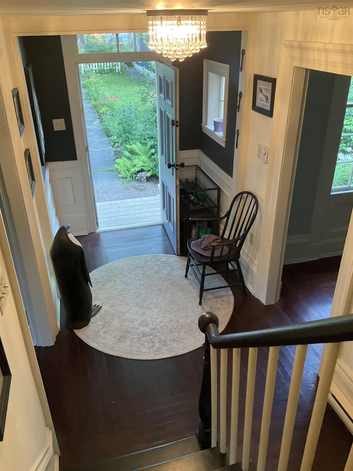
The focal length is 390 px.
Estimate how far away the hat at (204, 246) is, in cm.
351.7
